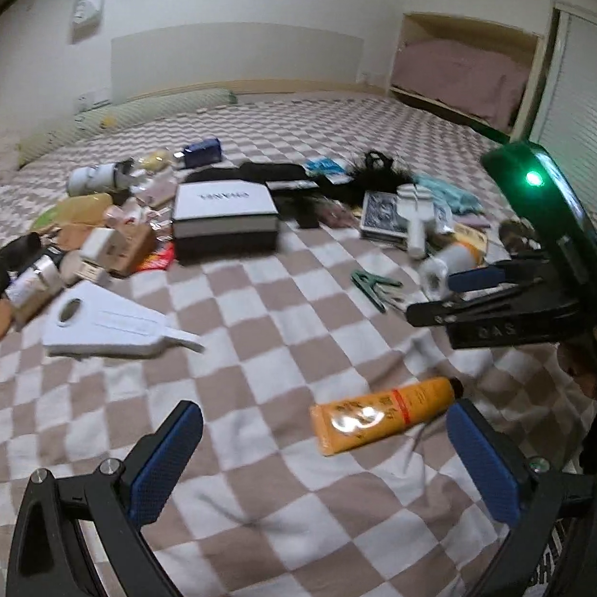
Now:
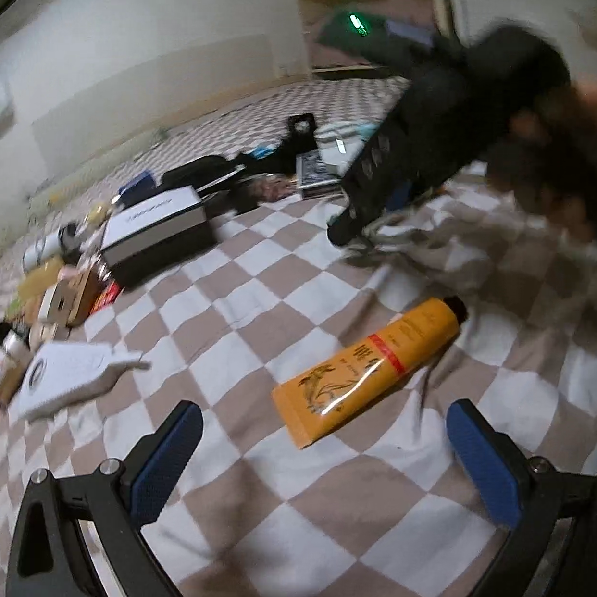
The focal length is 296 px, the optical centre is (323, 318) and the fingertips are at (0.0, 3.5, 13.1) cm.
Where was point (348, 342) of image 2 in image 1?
[375, 389]
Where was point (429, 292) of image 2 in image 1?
[440, 369]
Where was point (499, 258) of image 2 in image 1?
[498, 359]
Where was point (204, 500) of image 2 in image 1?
[242, 477]
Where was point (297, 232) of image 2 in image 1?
[351, 273]
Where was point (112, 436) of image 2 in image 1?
[157, 401]
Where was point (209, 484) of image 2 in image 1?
[248, 466]
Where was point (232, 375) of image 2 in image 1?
[280, 384]
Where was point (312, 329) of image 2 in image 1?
[349, 367]
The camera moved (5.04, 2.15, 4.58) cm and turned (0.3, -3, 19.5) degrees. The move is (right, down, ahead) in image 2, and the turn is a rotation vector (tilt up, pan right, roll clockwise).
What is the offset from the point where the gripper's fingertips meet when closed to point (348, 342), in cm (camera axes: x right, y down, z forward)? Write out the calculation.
In image 1: (375, 389)
Lens distortion: small
Without the rotation = (375, 389) rotated by (-0.3, 3, -19.5) degrees = (412, 367)
Parallax in x = 412 - 348 = 64 px
Pixels from centre = 412 - 323 = 89 px
Depth = (focal length * move right - pixels from centre * move ahead) / parallax = (296 * 5.04 - 89 * 4.58) / 64 = (1491.84 - 407.62) / 64 = 1084.22 / 64 = 16.9 cm
Right of the camera = (x - centre x) * depth / focal length = (348 - 323) * 16.9 / 296 = 1.4 cm
Down from the camera = (y - centre y) * depth / focal length = (342 - 318) * 16.9 / 296 = 1.4 cm
From the fingertips = (right, down, depth) - fingertips = (1.4, 1.4, 16.9) - (0.0, 3.5, 13.1) = (1.4, -2.1, 3.8) cm
If I closed now, would that point be between the fingertips? no
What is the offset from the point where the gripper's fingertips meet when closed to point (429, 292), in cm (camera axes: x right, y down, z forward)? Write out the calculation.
In image 1: (440, 369)
Lens distortion: too large to triangulate
Depth by eye ~ 17.6 cm
Right of the camera ~ 6.6 cm
Down from the camera ~ -1.6 cm
From the fingertips = (right, down, depth) - fingertips = (6.6, -1.6, 17.6) - (0.0, 3.5, 13.1) = (6.6, -5.1, 4.5) cm
If I closed now, would that point be between the fingertips? no
